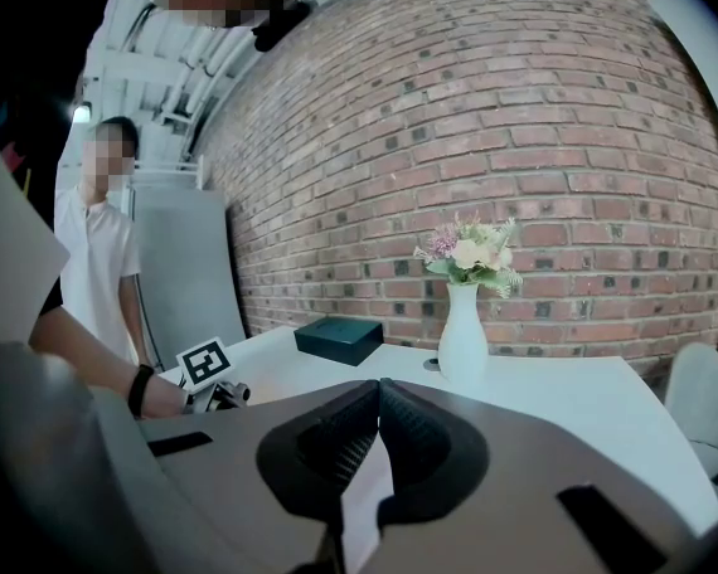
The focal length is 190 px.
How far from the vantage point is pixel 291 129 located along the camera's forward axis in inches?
26.41

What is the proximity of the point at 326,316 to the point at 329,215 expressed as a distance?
0.376m

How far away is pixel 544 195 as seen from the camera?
11.43 inches

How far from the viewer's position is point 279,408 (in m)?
0.071

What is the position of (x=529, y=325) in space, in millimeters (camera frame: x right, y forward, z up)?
(418, 360, -98)

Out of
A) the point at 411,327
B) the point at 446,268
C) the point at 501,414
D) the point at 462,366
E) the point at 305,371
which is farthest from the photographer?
the point at 411,327

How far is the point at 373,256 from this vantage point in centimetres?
56.9

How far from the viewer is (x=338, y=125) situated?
545mm

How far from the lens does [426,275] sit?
1.607 feet

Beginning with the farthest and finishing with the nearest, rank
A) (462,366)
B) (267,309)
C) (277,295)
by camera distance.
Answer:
1. (267,309)
2. (277,295)
3. (462,366)

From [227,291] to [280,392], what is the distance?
88.6cm

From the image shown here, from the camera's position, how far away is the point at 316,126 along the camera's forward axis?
59.5 cm

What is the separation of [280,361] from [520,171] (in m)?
0.837

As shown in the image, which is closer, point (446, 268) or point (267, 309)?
point (446, 268)

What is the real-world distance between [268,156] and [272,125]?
173 millimetres

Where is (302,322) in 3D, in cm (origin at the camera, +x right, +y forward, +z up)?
(-25.1, 83.6, -16.0)

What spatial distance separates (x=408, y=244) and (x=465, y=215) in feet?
0.545

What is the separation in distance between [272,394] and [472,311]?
0.475 m

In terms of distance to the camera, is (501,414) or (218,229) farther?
(218,229)

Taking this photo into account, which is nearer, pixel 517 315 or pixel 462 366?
pixel 462 366

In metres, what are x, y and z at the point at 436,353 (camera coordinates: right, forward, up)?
(0.211, 0.484, -0.185)

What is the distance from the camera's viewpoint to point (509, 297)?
1.247ft

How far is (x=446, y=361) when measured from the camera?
0.358 meters
